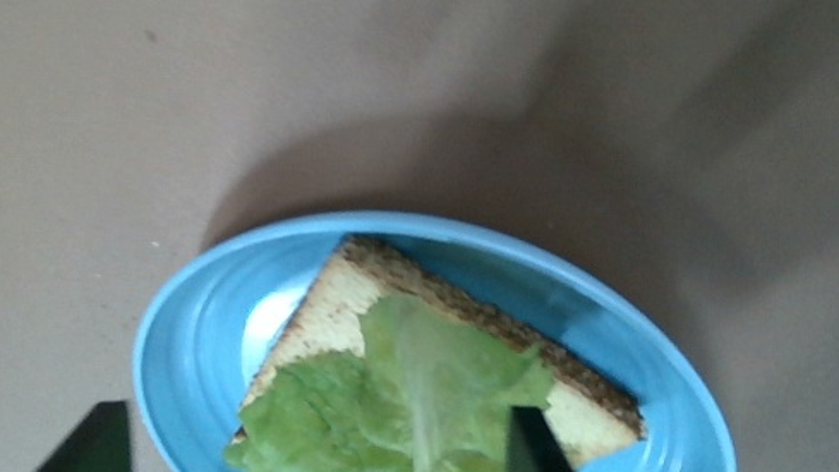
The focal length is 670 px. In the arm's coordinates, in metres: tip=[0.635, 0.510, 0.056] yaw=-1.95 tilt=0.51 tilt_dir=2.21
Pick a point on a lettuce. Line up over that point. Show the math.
Lettuce: pixel (378, 452)
Where the gripper would land: (369, 313)
Error right in the image ≈ 0.005 m
Error up in the image ≈ -0.053 m
Image right, in the arm's axes = (cos(yaw), sin(yaw)) = (cos(-1.95), sin(-1.95)) = (-0.370, -0.929)
Image up, in the arm's axes = (-sin(yaw), cos(yaw)) = (0.929, -0.370)
Move = error right * image right + error up * image up = 0.005 * (-0.370, -0.929) + (-0.053) * (0.929, -0.370) = (-0.051, 0.015) m
Goal = tip + move = (0.635, 0.510) + (-0.051, 0.015) = (0.584, 0.525) m
Distance to move = sqrt((-0.051)^2 + 0.015^2) = 0.053 m
Lined up before moving (within 0.02 m)? 0.053 >= 0.02, so no
